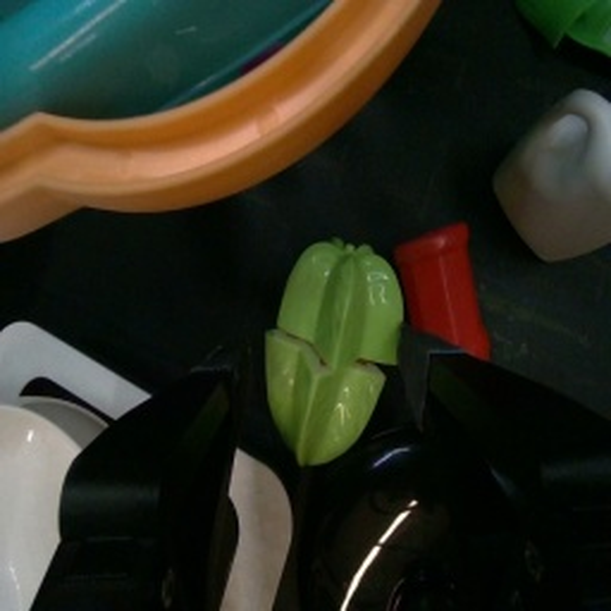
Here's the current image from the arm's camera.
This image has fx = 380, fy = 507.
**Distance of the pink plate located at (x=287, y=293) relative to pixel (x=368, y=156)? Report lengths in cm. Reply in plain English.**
This photo doesn't show any pink plate.

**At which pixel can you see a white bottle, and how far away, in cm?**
(x=569, y=175), 11.9 cm

